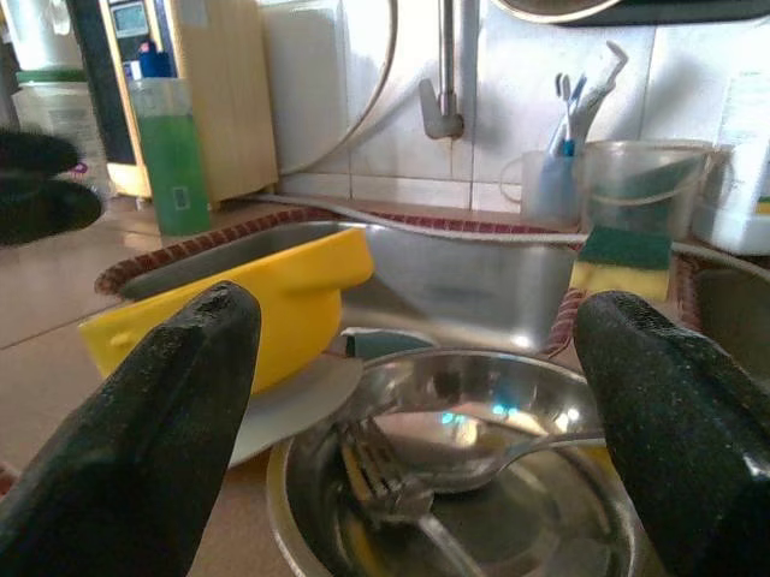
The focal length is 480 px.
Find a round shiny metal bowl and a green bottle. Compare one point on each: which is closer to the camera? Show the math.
Round shiny metal bowl: at (555, 516), depth ≈ 17.8 cm
Green bottle: at (159, 99), depth ≈ 50.6 cm
Compare the depths: 17.8 < 50.6
Closer to the camera: round shiny metal bowl
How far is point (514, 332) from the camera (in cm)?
55.8
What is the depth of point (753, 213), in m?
0.418
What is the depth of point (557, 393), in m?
0.216
